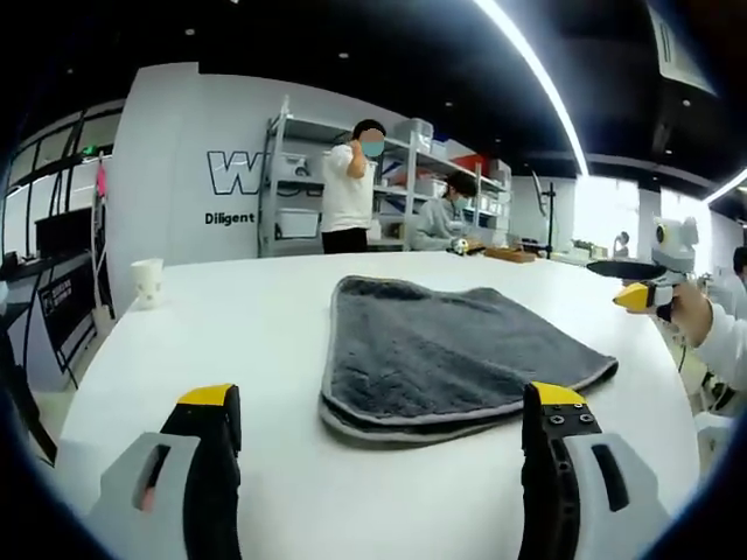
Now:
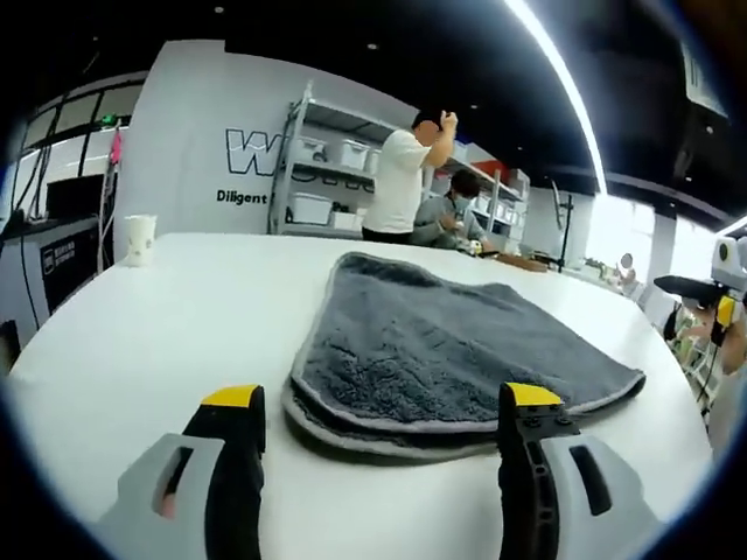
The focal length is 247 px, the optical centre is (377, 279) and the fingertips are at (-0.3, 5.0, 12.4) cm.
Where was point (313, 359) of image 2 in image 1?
[336, 380]
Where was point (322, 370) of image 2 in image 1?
[345, 387]
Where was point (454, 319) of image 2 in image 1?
[444, 328]
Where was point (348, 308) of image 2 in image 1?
[354, 331]
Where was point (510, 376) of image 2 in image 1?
[489, 375]
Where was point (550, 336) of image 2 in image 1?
[531, 334]
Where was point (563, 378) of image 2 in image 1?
[538, 371]
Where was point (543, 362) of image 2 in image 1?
[523, 359]
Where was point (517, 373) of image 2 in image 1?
[494, 373]
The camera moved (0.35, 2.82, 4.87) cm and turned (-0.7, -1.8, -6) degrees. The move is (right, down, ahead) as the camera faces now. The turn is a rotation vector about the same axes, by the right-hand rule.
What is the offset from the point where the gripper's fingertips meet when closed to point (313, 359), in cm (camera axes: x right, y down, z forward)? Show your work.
In image 1: (336, 380)
Lens distortion: too large to triangulate
Estimated depth ≈ 15.4 cm
Right of the camera ≈ -4.3 cm
Down from the camera ≈ 5.4 cm
Offset = (right, down, depth) - fingertips = (-4.3, 5.4, 15.4) - (-0.3, 5.0, 12.4) = (-4.0, 0.4, 3.0) cm
Would closing now pinch that exact spot? no
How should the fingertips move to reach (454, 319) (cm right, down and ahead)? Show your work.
In image 1: (444, 328)
Lens distortion: too large to triangulate
Estimated depth ≈ 28.0 cm
Right of the camera ≈ 9.1 cm
Down from the camera ≈ 4.8 cm
Offset = (right, down, depth) - fingertips = (9.1, 4.8, 28.0) - (-0.3, 5.0, 12.4) = (9.4, -0.2, 15.6) cm
Would closing now pinch that exact spot? no
